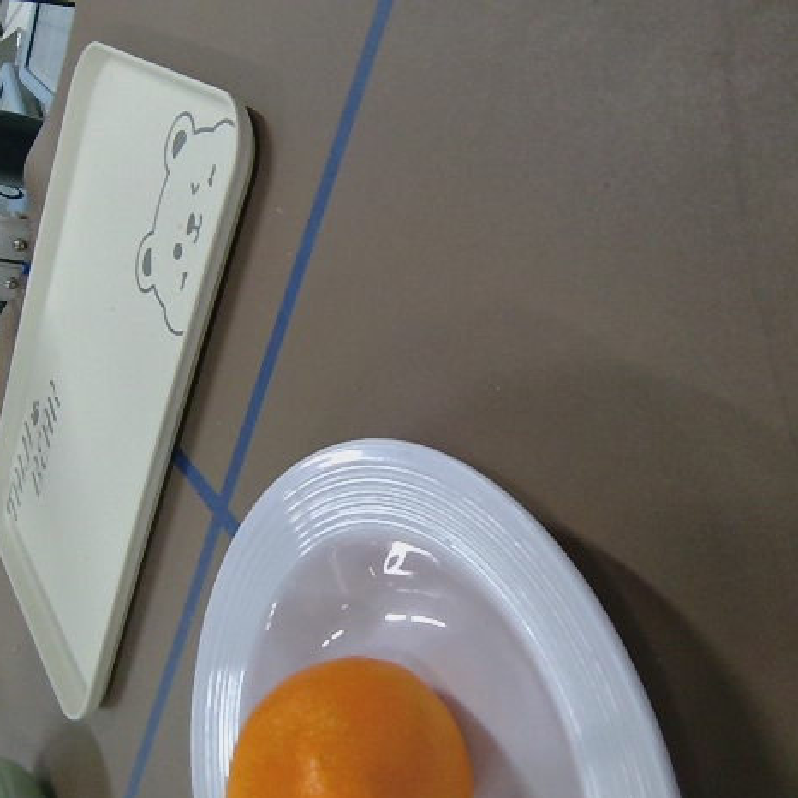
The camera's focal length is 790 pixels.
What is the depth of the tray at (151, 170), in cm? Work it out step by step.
Physical span ~ 38.1 cm
Opposite edges: (44, 668), (172, 72)
Span in pixels = sqrt((172 - 44)**2 + (668 - 72)**2) = 610 px
Depth = focal length * physical span / span in pixels = 790 * 38.1 / 610 = 49.3 cm
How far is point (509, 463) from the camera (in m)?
0.25
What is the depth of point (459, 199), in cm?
27.5
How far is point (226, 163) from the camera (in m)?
0.40
